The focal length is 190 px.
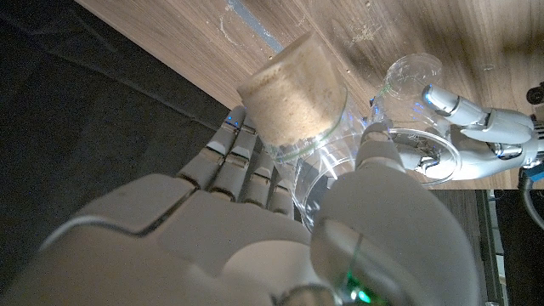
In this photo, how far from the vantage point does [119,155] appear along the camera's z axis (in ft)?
1.287

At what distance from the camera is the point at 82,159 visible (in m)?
0.358

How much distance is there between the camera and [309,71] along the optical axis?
0.093m

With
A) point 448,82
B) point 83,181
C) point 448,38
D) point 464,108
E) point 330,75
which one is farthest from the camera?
point 83,181

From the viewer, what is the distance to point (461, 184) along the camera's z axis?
22.32 inches

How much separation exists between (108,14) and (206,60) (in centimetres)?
20.3

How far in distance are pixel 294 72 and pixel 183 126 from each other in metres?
0.461

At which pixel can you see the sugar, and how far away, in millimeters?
(285,93), 95 millimeters

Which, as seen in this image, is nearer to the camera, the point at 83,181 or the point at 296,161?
the point at 296,161

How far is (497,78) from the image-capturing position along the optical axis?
0.932ft

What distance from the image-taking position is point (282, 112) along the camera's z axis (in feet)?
0.326

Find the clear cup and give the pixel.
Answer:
(411,76)

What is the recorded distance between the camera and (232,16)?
31.6 cm

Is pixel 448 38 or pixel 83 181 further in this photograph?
pixel 83 181

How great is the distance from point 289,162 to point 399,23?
0.911 ft

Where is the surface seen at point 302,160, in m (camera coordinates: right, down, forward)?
(0.016, 0.000, 0.109)

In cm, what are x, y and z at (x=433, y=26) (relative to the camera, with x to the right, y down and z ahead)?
(21.1, -16.3, 25.1)

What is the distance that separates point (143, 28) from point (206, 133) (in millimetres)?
240

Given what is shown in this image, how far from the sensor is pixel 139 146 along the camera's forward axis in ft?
1.365
